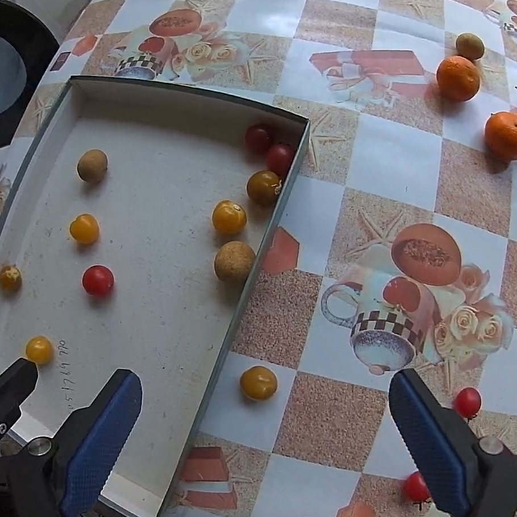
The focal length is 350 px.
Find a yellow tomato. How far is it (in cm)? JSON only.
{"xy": [257, 383], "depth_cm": 20.8}
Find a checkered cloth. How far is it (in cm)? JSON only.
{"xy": [386, 301], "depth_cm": 22.1}
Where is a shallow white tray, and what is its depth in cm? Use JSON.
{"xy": [46, 131], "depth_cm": 23.0}
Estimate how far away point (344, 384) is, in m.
0.220
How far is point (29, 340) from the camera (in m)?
0.223
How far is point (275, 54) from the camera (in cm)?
24.4
